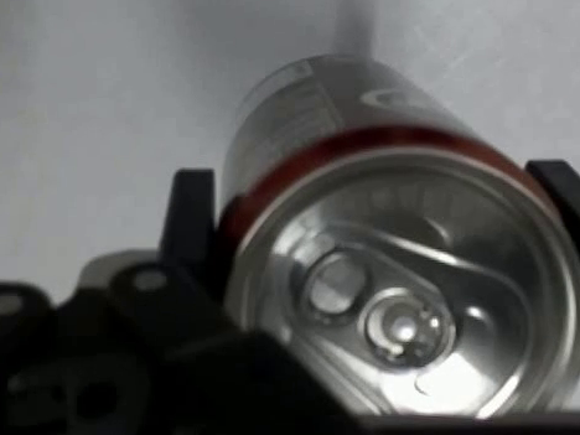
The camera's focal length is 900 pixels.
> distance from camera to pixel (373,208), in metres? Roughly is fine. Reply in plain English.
Pixel (373,208) is at a depth of 0.14 m.
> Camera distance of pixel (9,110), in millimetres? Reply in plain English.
The camera sees pixel (9,110) at a depth of 274 mm.
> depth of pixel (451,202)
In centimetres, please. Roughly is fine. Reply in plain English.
Seen from the camera, pixel (451,202) lies at a depth of 14 cm.
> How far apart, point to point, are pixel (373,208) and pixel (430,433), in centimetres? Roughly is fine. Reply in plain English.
The real-world distance between pixel (373,208) and pixel (430,433) is approximately 5 cm.
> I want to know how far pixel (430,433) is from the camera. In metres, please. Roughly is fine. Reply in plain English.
The camera sees pixel (430,433) at a depth of 0.10 m.
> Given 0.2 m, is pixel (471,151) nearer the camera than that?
yes
